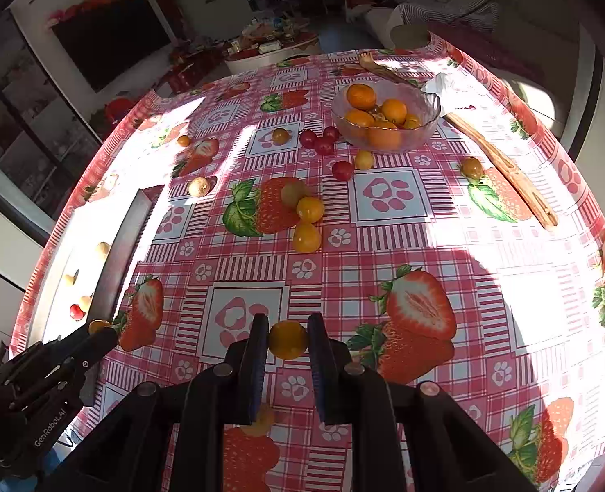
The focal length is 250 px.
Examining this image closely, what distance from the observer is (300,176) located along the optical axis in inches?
10.36

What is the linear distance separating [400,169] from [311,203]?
0.353ft

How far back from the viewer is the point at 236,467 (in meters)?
0.126

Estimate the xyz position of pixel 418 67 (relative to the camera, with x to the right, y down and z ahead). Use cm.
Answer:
(24.1, -36.4, 37.7)

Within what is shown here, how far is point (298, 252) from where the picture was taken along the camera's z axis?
21.3 cm

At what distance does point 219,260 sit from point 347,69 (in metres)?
0.450

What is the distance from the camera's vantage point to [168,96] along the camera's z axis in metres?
2.378

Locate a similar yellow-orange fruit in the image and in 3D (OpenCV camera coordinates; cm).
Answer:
(287, 340), at (-0.6, 4.2, 10.6)

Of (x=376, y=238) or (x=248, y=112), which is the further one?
(x=248, y=112)

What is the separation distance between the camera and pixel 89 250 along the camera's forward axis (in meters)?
0.294

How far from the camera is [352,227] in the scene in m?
0.215

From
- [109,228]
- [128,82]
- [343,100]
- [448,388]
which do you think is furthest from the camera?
[128,82]

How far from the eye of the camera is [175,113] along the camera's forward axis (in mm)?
498

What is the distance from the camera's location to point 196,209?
0.275 m

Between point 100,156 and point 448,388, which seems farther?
point 100,156

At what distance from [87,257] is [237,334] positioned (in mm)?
307

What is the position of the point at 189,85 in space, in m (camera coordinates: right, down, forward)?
(-1.346, -2.009, 2.422)

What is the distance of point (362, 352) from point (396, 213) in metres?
0.122
